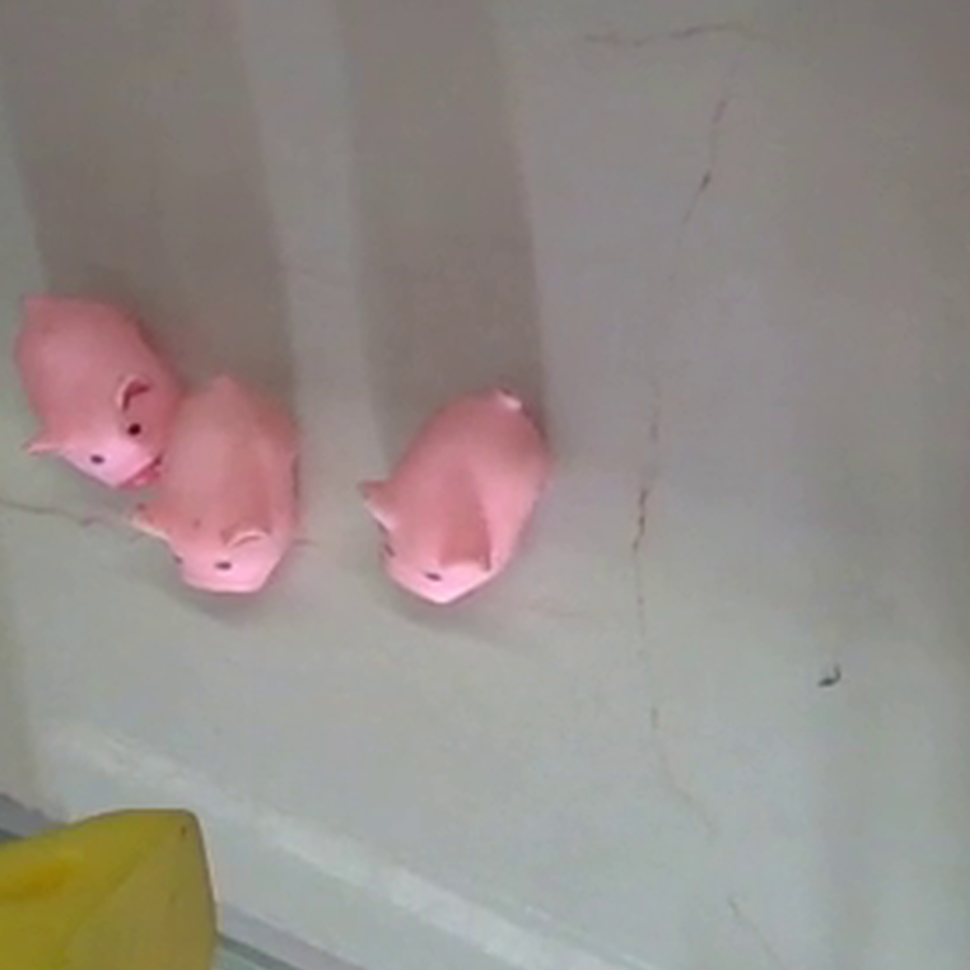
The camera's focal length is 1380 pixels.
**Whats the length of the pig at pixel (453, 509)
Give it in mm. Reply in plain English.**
The length of the pig at pixel (453, 509) is about 43 mm.

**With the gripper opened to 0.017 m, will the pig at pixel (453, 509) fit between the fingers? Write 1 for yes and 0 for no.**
0

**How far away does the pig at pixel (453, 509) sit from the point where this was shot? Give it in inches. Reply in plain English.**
The pig at pixel (453, 509) is at a depth of 11.4 in.

